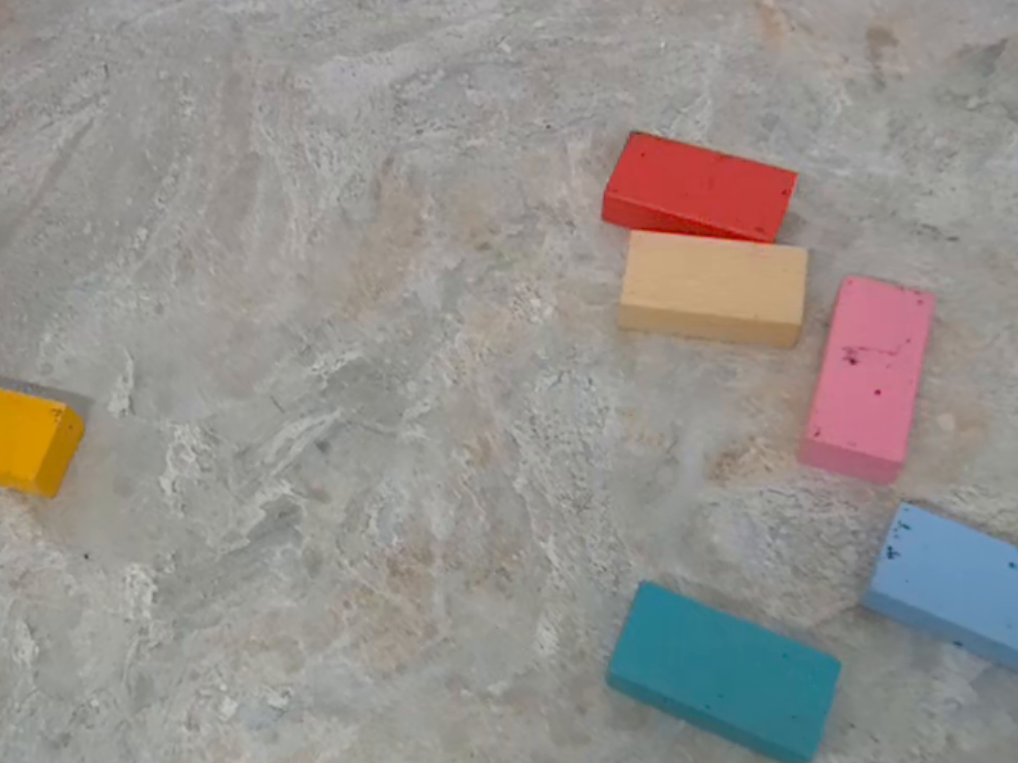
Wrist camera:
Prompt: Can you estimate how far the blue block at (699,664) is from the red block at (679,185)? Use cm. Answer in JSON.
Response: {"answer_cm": 16.4}

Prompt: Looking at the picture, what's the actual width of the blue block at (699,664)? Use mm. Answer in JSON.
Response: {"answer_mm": 32}

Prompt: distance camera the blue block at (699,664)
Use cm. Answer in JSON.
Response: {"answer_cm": 29.8}

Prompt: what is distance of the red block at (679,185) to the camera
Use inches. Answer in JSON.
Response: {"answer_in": 14.4}

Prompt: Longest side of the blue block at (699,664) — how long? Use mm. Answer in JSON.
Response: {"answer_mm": 61}

